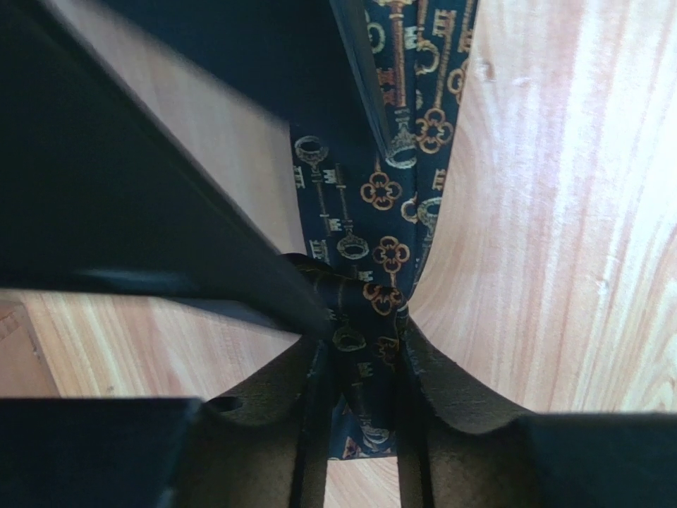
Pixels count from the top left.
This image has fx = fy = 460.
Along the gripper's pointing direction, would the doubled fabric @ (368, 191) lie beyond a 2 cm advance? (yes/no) No
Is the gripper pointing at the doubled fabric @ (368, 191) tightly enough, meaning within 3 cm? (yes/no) No
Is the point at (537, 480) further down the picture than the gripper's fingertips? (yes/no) Yes
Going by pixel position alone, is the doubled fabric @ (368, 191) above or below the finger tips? Above
